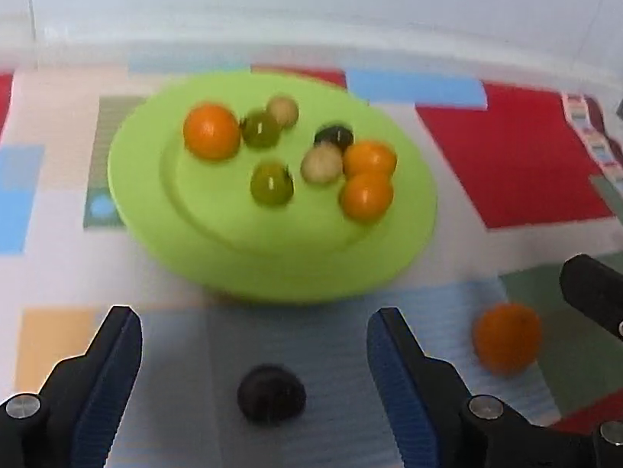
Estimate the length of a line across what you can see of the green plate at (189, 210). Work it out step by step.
True size ~ 21.4 cm
Opposite edges: (108, 178), (435, 195)
Apparent size = sqrt((435 - 108)**2 + (195 - 178)**2) = 327 px
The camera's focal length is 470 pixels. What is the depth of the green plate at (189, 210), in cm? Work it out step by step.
Distance from the camera = focal length * true size / apparent size = 470 * 21.4 / 327 = 30.8 cm
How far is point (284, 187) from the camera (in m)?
0.28
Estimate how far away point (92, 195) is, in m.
0.29
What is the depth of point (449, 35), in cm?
42.1
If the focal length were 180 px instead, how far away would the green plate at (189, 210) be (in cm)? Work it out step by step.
Distance from the camera = focal length * true size / apparent size = 180 * 21.4 / 327 = 11.8 cm
